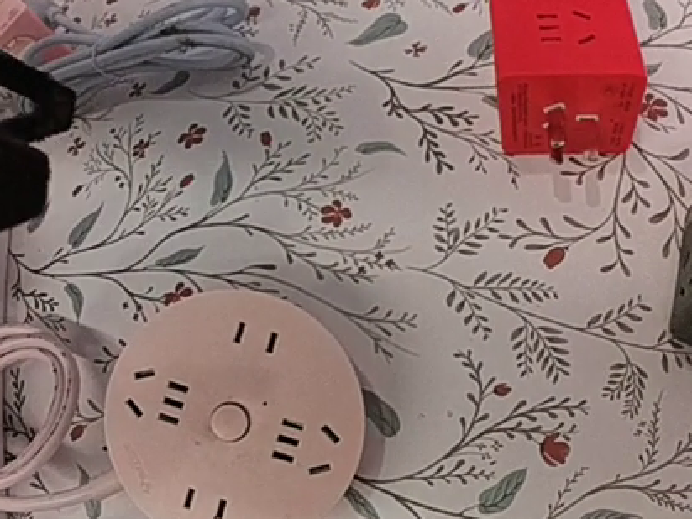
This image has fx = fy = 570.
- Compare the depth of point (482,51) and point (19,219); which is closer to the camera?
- point (19,219)
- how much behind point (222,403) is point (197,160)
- approx. 102 millimetres
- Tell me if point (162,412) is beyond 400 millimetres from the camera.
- no
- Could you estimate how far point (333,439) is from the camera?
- approx. 202 millimetres
